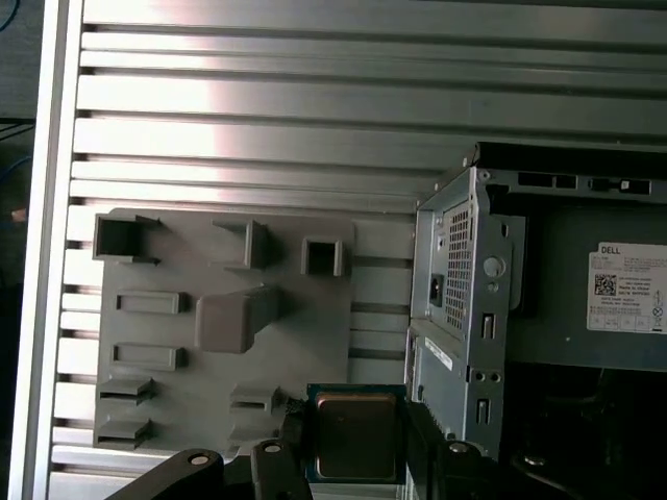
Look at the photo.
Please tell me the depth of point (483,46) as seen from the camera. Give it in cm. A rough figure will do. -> The camera is 36 cm from point (483,46).
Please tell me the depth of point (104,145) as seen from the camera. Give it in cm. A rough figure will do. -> The camera is 37 cm from point (104,145).
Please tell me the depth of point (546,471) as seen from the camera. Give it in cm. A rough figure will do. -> The camera is 10 cm from point (546,471).
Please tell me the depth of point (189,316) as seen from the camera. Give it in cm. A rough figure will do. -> The camera is 36 cm from point (189,316).
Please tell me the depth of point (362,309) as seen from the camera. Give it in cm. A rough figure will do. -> The camera is 36 cm from point (362,309).
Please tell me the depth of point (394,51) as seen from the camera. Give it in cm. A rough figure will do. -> The camera is 36 cm from point (394,51).
